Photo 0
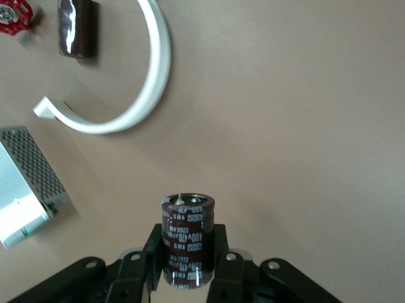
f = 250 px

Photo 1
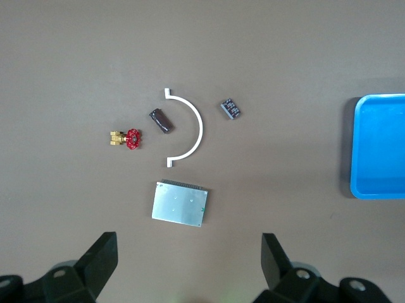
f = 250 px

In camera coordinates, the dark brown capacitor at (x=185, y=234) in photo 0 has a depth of 5.0 inches.
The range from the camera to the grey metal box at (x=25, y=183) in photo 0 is 11.1 inches.
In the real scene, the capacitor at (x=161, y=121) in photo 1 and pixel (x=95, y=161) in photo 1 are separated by 8.4 inches, point to point.
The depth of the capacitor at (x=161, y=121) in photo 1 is 23.9 inches.
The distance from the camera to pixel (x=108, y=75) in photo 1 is 24.4 inches.
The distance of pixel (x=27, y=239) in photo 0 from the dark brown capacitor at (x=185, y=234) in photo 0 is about 13.7 inches.
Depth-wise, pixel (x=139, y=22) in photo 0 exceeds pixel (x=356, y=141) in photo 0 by 1.4 inches.
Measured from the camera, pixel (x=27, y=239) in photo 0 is 13.9 inches away.
